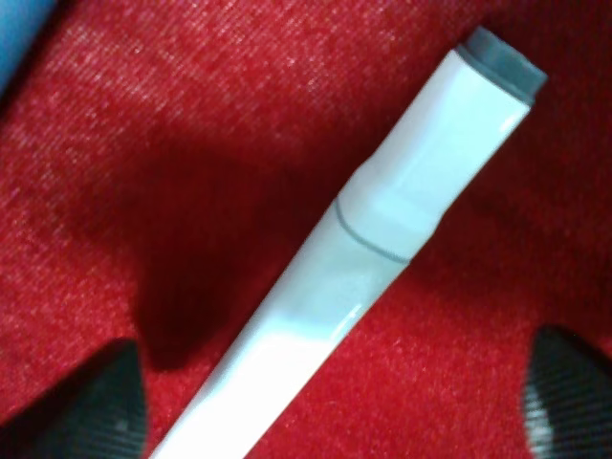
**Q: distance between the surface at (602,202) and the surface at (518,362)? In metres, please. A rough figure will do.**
0.04

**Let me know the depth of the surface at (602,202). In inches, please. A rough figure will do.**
4

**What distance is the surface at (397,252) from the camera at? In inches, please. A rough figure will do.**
4

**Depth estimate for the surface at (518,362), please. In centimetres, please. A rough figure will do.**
14

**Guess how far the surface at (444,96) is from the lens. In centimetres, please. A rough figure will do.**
9

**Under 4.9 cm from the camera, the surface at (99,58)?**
No.

